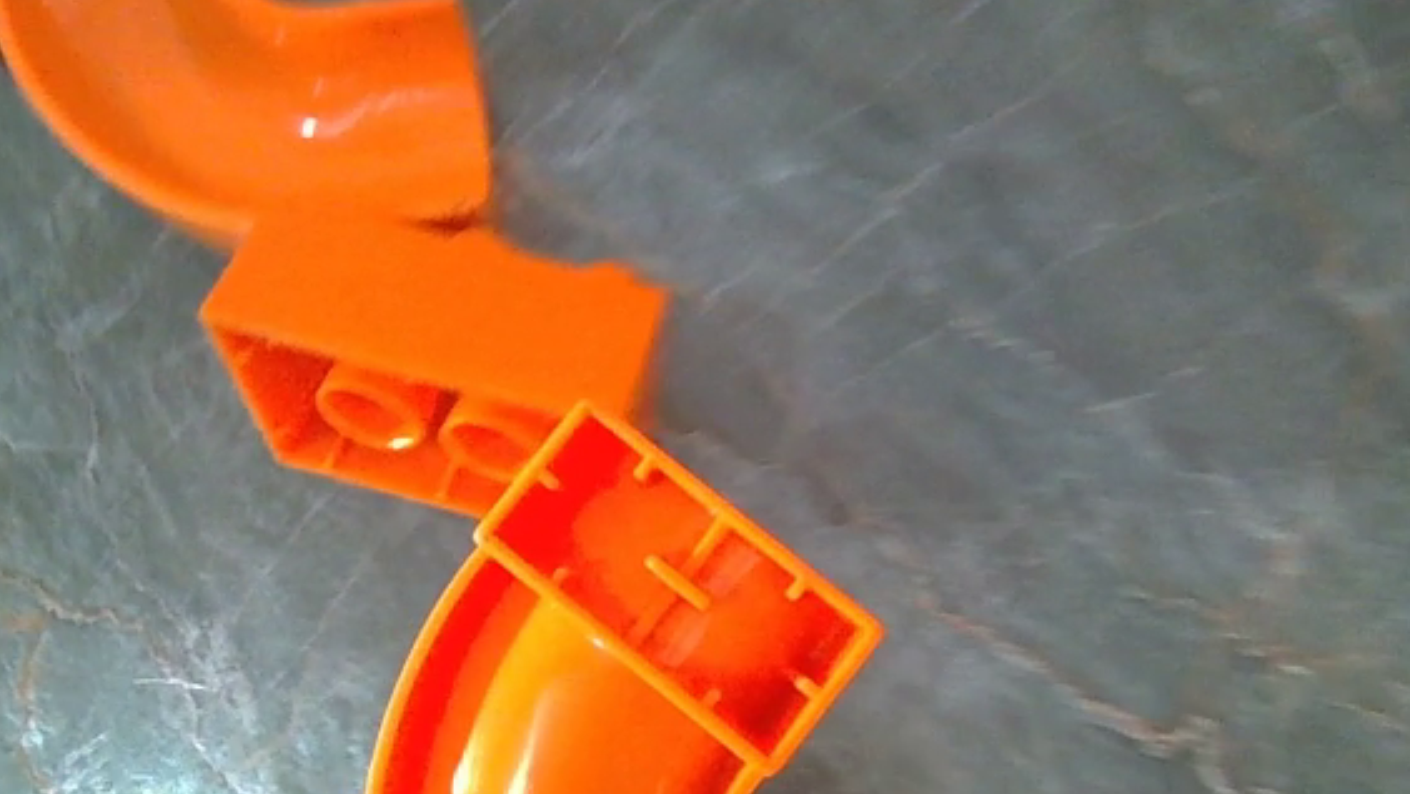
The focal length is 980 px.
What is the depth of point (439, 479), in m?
0.129
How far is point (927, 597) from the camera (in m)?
0.134
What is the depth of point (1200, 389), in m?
0.137
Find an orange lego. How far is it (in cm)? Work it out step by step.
Position in the image: (406, 359)
Edges: (209, 300), (632, 412)
Span in pixels = sqrt((632 - 209)**2 + (412 - 300)**2) = 438 px
Real span ~ 4.8 cm
Distance = focal length * real span / span in pixels = 980 * 4.8 / 438 = 10.7 cm
